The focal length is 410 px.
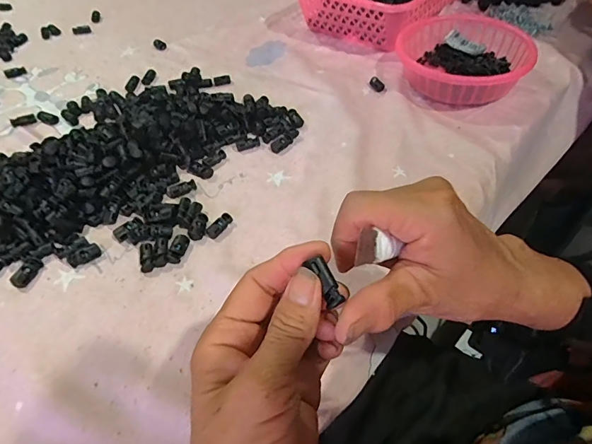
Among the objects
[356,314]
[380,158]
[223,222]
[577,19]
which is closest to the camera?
[356,314]

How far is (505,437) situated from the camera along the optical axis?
0.269m

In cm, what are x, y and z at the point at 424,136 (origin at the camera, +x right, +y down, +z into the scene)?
(14.7, -9.8, 46.0)

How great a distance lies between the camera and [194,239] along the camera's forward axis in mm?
396

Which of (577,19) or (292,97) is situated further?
(577,19)

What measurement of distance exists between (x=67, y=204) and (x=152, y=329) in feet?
0.530

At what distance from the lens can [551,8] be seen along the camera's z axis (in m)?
0.640

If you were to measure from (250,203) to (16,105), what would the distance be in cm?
37.1

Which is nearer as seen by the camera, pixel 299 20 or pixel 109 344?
pixel 109 344

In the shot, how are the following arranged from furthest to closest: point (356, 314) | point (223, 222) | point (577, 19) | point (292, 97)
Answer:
point (577, 19)
point (292, 97)
point (223, 222)
point (356, 314)

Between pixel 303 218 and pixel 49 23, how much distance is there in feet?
1.976

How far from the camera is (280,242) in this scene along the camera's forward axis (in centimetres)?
38.3

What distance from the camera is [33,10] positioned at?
2.465ft

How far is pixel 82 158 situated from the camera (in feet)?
1.449

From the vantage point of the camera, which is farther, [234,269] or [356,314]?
[234,269]

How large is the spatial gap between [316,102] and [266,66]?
12.9 cm

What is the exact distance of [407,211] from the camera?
0.210 m

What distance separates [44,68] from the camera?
0.634 m

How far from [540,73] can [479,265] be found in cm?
43.5

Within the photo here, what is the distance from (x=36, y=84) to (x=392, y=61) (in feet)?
1.625

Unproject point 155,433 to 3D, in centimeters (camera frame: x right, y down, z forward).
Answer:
(-9.5, 14.5, 29.0)

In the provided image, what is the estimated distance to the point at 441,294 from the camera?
219mm

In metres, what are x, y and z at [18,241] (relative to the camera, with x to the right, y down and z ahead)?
(-0.257, 0.018, 0.402)
